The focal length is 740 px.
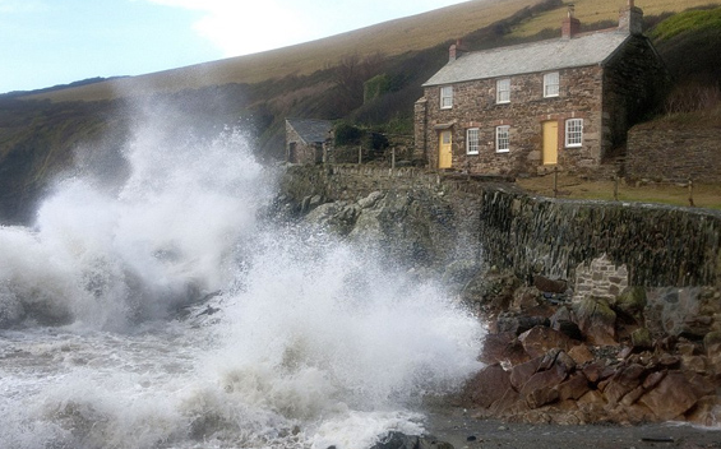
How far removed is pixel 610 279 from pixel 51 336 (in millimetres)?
12482

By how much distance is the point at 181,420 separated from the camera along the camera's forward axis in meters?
10.3

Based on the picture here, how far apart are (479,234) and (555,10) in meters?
31.6

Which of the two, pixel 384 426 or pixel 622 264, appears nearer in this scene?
pixel 384 426

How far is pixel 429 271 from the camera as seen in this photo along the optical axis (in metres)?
20.1

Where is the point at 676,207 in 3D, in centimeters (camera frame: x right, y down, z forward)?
(656, -36, 1539)

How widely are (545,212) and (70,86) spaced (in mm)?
71673

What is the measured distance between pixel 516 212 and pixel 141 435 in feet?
38.6

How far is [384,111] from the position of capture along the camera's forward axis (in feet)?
136

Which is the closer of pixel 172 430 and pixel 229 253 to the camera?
pixel 172 430

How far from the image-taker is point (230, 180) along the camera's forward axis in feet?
106

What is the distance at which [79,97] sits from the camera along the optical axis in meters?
68.6

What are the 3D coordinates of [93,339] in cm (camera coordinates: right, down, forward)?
(-600, 260, 1658)

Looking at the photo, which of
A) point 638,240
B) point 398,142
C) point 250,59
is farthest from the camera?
point 250,59

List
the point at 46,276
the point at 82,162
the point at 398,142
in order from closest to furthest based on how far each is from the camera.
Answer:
the point at 46,276
the point at 398,142
the point at 82,162

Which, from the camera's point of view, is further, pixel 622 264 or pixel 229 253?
pixel 229 253

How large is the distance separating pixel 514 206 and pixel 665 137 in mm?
7768

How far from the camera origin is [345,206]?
1026 inches

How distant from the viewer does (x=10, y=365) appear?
13789 mm

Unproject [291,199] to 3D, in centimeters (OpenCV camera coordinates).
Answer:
(-286, -104, 3065)

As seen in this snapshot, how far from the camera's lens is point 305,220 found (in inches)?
1062

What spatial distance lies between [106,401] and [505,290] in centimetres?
1019

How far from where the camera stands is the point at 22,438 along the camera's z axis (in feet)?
30.4
